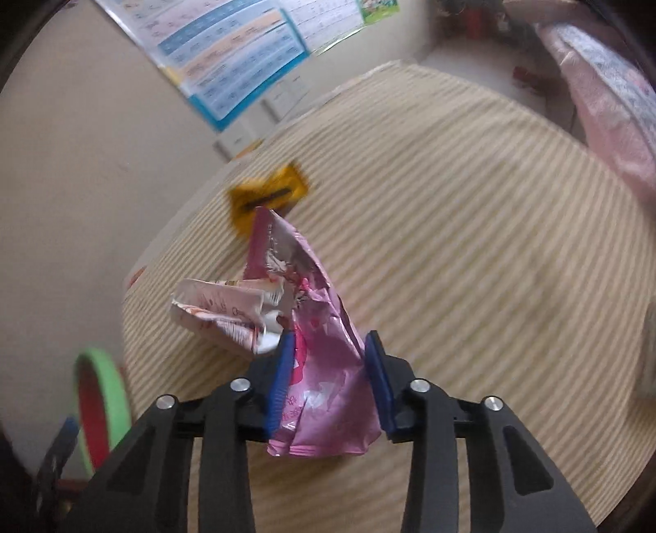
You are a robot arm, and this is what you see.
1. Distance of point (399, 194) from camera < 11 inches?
Yep
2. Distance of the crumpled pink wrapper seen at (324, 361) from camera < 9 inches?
Yep
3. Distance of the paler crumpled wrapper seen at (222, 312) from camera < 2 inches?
Nope
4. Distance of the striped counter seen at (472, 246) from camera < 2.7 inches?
Nope
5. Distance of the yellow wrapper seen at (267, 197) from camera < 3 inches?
Nope
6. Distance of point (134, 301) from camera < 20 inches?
Yep
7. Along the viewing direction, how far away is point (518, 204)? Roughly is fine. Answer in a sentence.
Point (518, 204) sits about 5 inches away.
